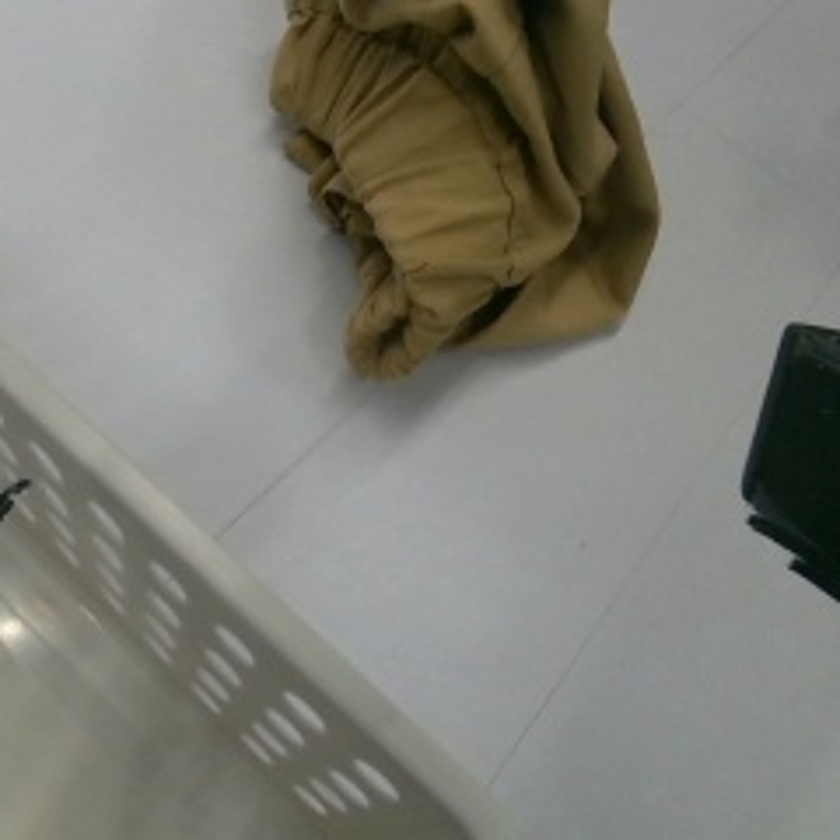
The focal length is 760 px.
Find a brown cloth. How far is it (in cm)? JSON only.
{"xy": [467, 148], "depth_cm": 20.4}
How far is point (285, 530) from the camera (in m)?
0.21
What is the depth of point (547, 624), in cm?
20.9
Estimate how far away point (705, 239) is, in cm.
29.2
